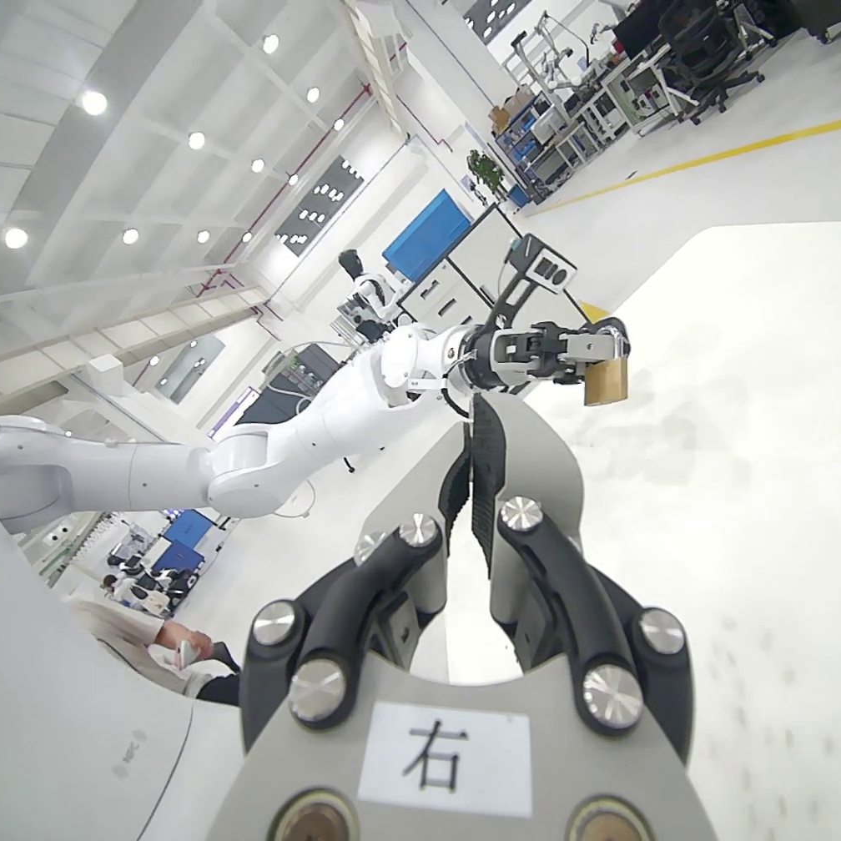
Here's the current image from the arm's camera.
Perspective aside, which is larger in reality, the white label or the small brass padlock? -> the small brass padlock
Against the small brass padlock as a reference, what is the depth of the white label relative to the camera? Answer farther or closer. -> closer
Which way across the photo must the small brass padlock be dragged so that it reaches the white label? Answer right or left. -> left
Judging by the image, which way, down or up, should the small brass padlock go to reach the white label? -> down
